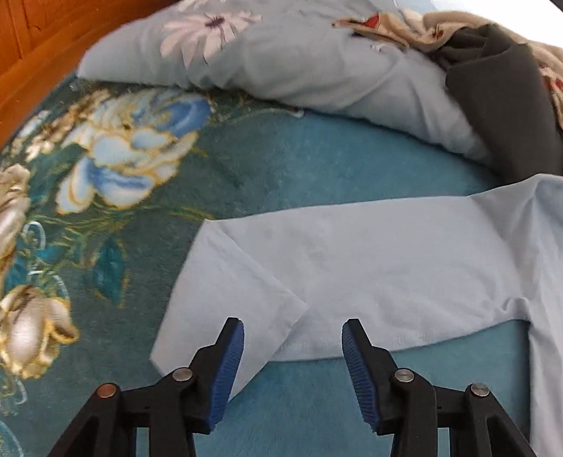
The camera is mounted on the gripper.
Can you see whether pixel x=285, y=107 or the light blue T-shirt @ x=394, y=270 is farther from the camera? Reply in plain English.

It would be pixel x=285, y=107.

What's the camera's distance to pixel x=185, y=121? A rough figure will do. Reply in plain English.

10 inches, roughly.

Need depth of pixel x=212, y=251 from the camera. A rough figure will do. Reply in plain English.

7 inches from the camera.

